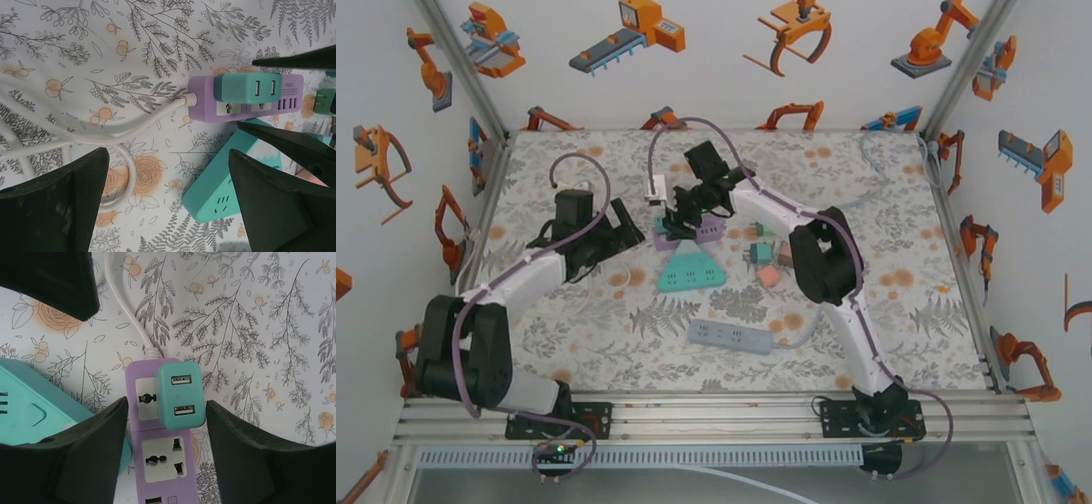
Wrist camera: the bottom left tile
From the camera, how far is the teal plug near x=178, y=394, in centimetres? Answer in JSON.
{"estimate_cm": 12.1}

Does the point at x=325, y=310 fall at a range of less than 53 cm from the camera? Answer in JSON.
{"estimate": true}

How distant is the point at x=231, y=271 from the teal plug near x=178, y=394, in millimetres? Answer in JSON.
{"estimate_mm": 161}

